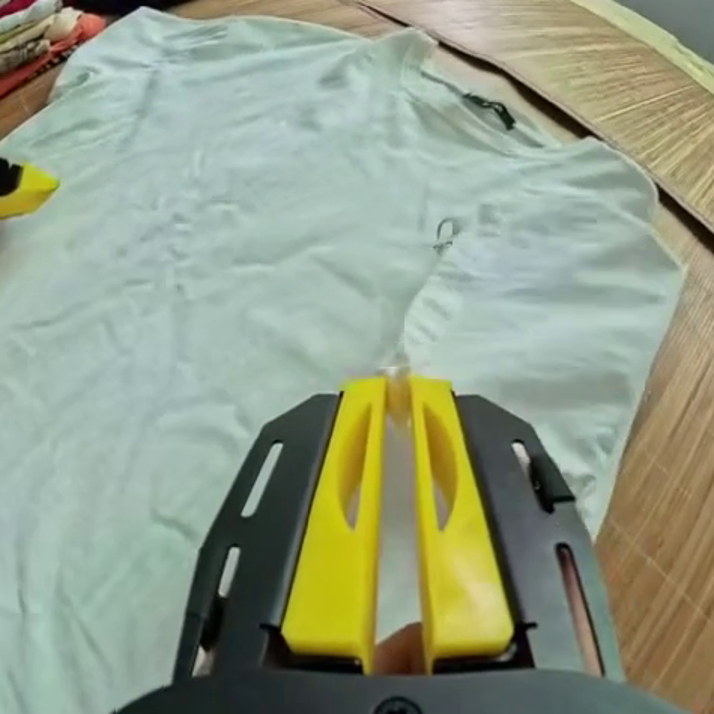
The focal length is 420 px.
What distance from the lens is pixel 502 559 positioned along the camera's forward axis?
2.56 inches

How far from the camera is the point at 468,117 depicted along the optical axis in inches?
14.13

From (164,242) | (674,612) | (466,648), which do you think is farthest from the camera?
(164,242)

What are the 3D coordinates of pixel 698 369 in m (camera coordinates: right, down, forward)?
(0.271, 0.002, 0.264)

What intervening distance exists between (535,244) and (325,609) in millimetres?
306

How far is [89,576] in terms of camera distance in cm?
17.7

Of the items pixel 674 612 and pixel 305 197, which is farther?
pixel 305 197

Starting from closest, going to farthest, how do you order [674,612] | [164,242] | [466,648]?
[466,648] < [674,612] < [164,242]

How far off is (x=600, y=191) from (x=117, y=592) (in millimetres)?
464

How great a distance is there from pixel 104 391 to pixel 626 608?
33.5 centimetres

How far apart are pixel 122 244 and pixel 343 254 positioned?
16.0 centimetres

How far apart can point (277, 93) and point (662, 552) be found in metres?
0.50

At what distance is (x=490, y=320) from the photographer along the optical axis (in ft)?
0.87

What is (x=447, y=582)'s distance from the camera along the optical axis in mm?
63

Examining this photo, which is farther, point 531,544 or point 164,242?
point 164,242

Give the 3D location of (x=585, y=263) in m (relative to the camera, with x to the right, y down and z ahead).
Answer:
(0.175, -0.077, 0.292)

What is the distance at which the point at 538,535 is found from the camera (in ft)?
0.22

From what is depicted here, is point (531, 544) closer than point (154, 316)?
Yes

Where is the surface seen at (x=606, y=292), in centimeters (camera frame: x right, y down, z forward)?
(18.6, -5.3, 27.9)

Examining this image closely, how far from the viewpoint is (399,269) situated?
279mm

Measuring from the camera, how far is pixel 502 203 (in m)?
0.32

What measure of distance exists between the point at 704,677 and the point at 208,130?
1.894 feet

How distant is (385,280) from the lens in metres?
0.27
